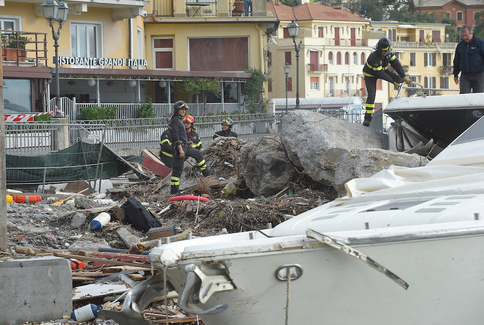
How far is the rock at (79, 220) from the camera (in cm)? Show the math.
Edges: (70, 220), (86, 220)
True span: about 23.2 cm
Span in pixels = 86 - 70 = 16 px
Focal length: about 1220 px
Depth = focal length * true span / span in pixels = 1220 * 23.2 / 16 = 1769.0 cm
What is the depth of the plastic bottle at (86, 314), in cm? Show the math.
Edges: (70, 316), (101, 309)
True span: about 26.1 cm
Span in pixels = sqrt((101 - 70)^2 + (316 - 309)^2) = 32 px
Depth = focal length * true span / span in pixels = 1220 * 26.1 / 32 = 995.1 cm
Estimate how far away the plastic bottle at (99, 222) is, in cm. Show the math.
Edges: (89, 229), (109, 213)
True span: about 35.0 cm
Span in pixels = sqrt((109 - 89)^2 + (229 - 213)^2) = 26 px
Depth = focal length * true span / span in pixels = 1220 * 35.0 / 26 = 1642.3 cm
